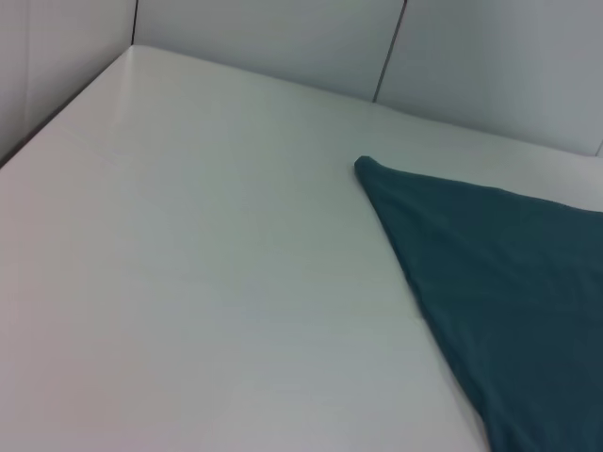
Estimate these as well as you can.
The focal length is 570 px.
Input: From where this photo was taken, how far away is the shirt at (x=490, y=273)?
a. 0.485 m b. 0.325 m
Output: a
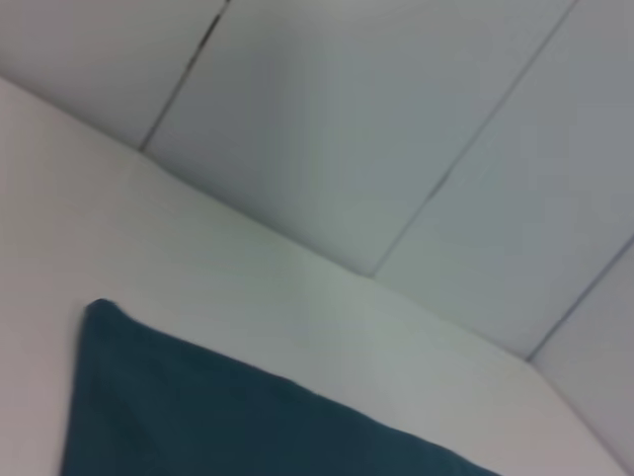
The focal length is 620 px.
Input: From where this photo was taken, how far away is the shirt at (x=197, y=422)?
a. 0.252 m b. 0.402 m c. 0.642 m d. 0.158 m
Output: b
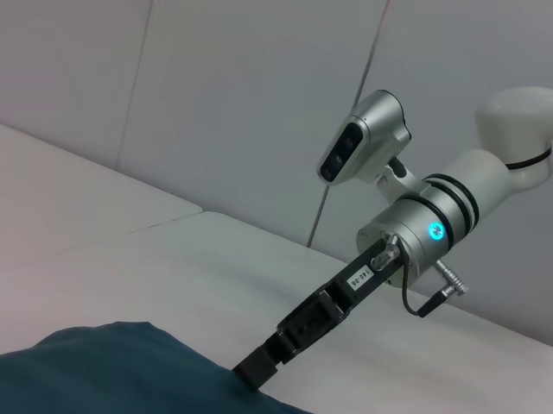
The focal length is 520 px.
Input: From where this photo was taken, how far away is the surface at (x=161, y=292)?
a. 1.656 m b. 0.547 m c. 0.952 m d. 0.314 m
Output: b
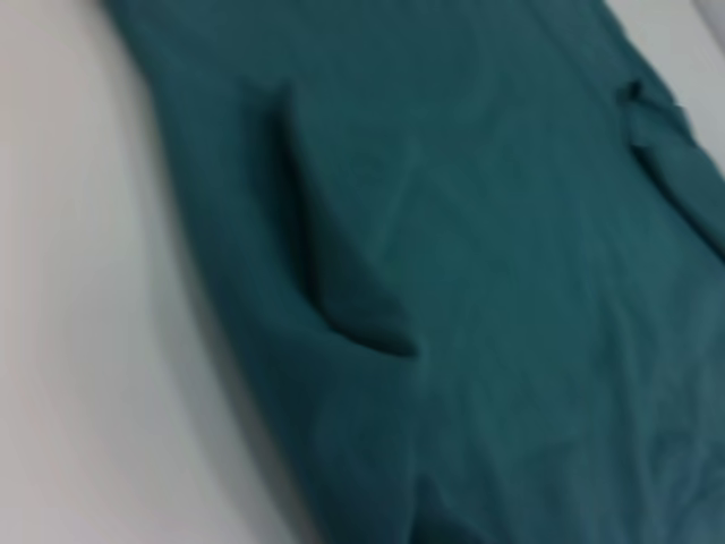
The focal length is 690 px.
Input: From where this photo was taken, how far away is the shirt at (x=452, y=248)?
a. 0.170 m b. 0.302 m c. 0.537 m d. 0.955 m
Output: b
